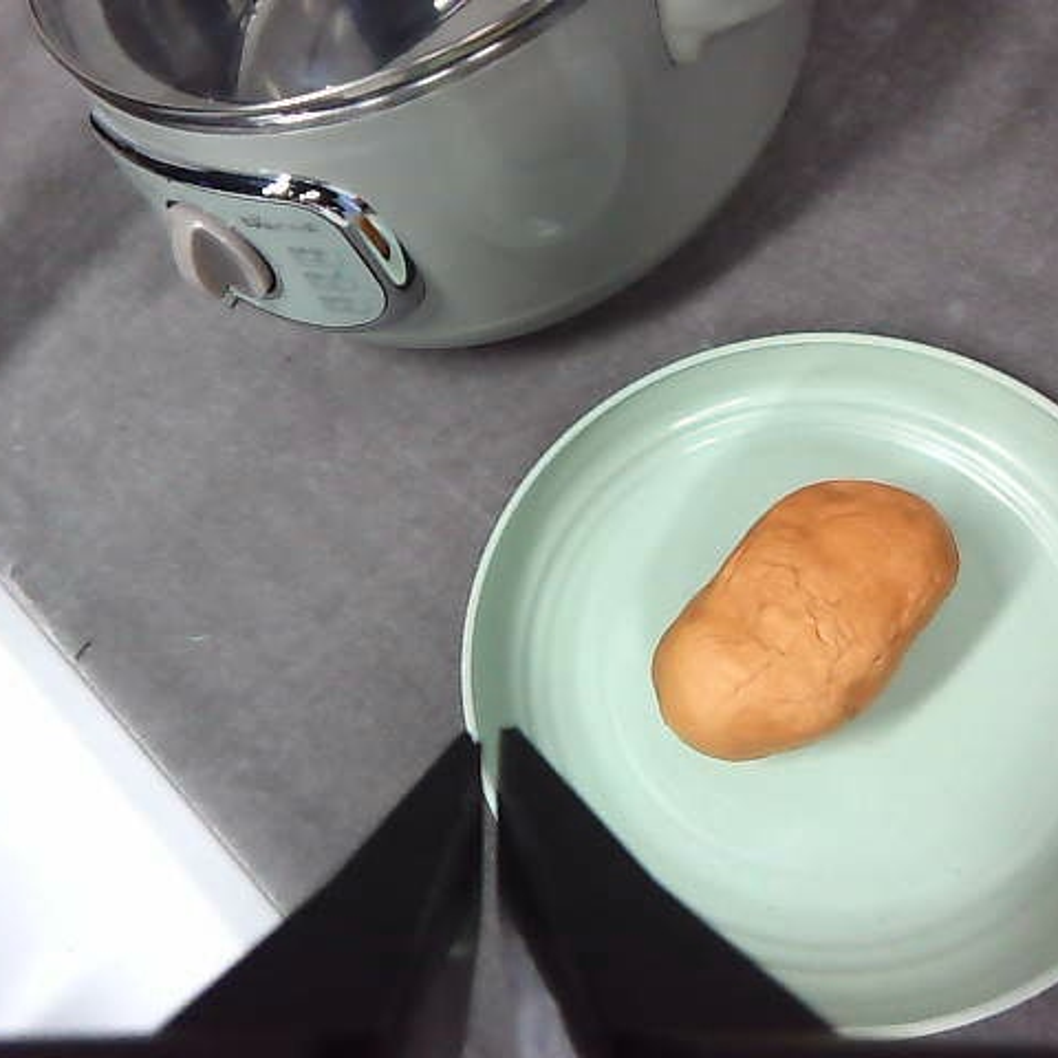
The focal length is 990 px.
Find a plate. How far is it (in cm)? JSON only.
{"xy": [999, 884], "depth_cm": 26.4}
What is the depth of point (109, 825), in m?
0.361
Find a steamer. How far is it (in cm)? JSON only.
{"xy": [490, 199], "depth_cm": 28.7}
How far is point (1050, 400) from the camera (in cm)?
28.3
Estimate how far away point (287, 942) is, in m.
0.078
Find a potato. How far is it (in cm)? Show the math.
Position in the image: (807, 620)
Opposite edges: (698, 751), (913, 494)
Span in the image = √((913 − 698)² + (751 − 494)²) = 335 px
Actual span ≈ 8.9 cm
Distance = focal length × actual span / span in the image = 990 × 8.9 / 335 = 26.3 cm
